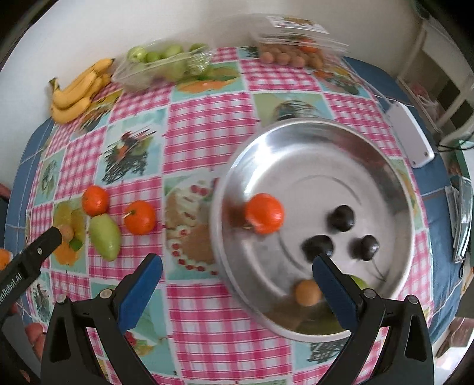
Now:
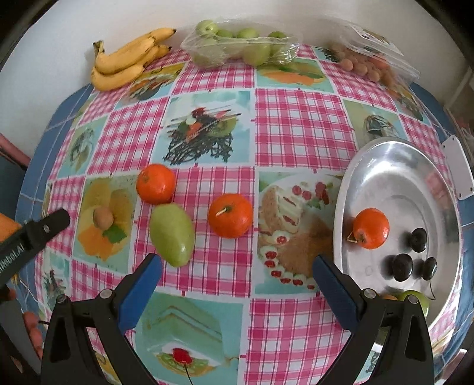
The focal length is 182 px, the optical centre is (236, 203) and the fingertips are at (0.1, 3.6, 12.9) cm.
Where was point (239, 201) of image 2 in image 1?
[141, 205]
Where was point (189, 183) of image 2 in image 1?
[117, 197]
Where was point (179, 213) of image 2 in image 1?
[107, 221]
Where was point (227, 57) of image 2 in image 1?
[150, 79]
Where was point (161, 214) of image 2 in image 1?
[94, 223]
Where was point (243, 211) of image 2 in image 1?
[144, 213]
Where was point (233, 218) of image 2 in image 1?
[136, 219]
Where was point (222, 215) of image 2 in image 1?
[128, 218]
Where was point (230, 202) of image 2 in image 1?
[134, 207]
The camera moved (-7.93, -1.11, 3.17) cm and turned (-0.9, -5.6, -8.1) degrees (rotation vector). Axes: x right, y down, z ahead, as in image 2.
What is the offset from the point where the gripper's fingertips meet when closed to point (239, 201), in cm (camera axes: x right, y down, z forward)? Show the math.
Same point in image 1: (141, 205)
Lens distortion: too large to triangulate
Depth ≈ 14.0 cm
Right of the camera = (x - centre x) · depth / focal length = (239 - 236) · 14.0 / 182 = 0.2 cm
Down from the camera = (y - centre y) · depth / focal length = (201 - 203) · 14.0 / 182 = -0.2 cm
From the fingertips = (right, down, depth) - fingertips = (0.2, -0.2, 14.0) - (0.1, 3.6, 12.9) = (0.1, -3.8, 1.1) cm
Between the fingers? no
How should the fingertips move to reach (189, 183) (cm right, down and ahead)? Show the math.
Same point in image 1: (117, 197)
Lens distortion: too large to triangulate
Depth ≈ 17.7 cm
Right of the camera = (x - centre x) · depth / focal length = (189 - 236) · 17.7 / 182 = -4.6 cm
Down from the camera = (y - centre y) · depth / focal length = (183 - 203) · 17.7 / 182 = -1.9 cm
From the fingertips = (right, down, depth) - fingertips = (-4.6, -1.9, 17.7) - (0.1, 3.6, 12.9) = (-4.7, -5.5, 4.8) cm
Between the fingers? no
